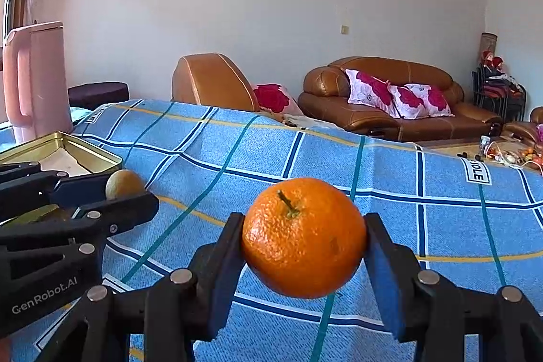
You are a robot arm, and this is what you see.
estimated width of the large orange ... 1.7 inches
